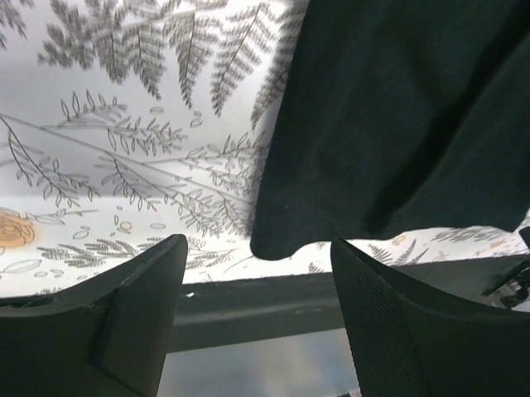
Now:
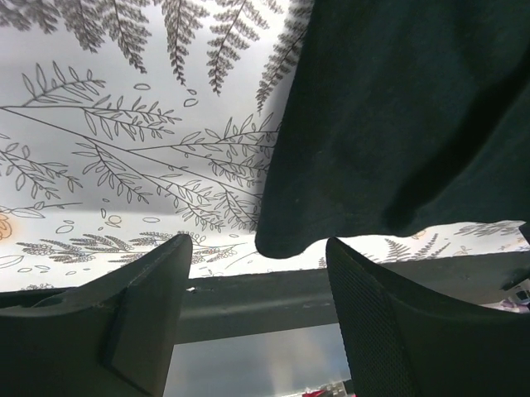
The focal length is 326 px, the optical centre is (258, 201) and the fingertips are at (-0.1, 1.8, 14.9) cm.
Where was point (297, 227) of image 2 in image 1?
[288, 232]
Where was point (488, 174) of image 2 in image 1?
[453, 184]
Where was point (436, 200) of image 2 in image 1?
[408, 206]
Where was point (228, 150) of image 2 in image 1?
[227, 163]
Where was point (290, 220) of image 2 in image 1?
[280, 225]
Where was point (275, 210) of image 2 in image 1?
[268, 216]
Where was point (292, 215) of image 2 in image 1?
[283, 220]
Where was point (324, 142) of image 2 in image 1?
[308, 155]
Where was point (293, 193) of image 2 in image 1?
[283, 200]
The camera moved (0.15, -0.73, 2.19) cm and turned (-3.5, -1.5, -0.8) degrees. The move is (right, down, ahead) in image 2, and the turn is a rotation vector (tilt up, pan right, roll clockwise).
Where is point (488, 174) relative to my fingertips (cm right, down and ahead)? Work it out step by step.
Same point in image 1: (453, 184)
Lens distortion: small
With the camera's turn undone = (453, 184) rotated by (3.5, 1.5, 0.8) degrees = (466, 166)
Disparity in x = 466 - 488 = -22 px
Pixels from centre = 466 - 258 = 208 px
Depth = (focal length * move right - pixels from centre * move ahead) / disparity = (326 * 0.15 - 208 * 2.19) / (-22) = (48.9 - 455.52) / (-22) = -406.62 / (-22) = 18.5 cm
Right of the camera ≈ 13.2 cm
Down from the camera ≈ -1.5 cm
From the fingertips = (right, down, depth) - fingertips = (13.2, -1.5, 18.5) - (-0.1, 1.8, 14.9) = (13.3, -3.3, 3.6) cm
Would the fingertips close on that exact spot? no
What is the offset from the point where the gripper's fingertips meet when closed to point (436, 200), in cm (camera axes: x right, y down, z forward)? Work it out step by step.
Same point in image 1: (408, 206)
Lens distortion: small
With the camera's turn undone = (408, 206) rotated by (3.5, 1.5, 0.8) degrees = (419, 188)
Disparity in x = 419 - 436 = -17 px
Pixels from centre = 419 - 258 = 161 px
Depth = (focal length * move right - pixels from centre * move ahead) / disparity = (326 * 0.15 - 161 * 2.19) / (-17) = (48.9 - 352.59) / (-17) = -303.69 / (-17) = 17.9 cm
Right of the camera = (x - centre x) * depth / focal length = (436 - 258) * 17.9 / 326 = 9.8 cm
Down from the camera = (y - centre y) * depth / focal length = (200 - 201) * 17.9 / 326 = -0.1 cm
From the fingertips = (right, down, depth) - fingertips = (9.8, -0.1, 17.9) - (-0.1, 1.8, 14.9) = (9.9, -1.9, 3.0) cm
Would the fingertips close on that exact spot? no
